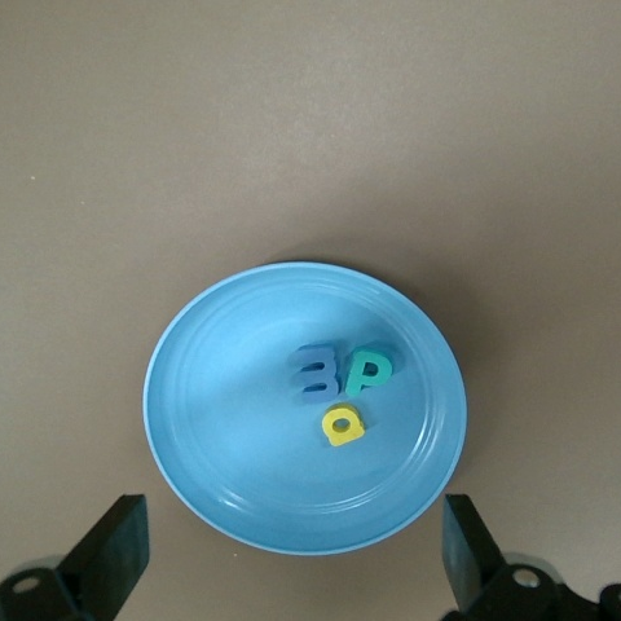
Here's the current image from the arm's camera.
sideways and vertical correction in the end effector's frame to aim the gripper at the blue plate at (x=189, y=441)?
Left: 80 mm / down: 33 mm
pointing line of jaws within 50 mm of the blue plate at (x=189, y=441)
No
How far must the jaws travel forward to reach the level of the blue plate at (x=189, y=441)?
159 mm
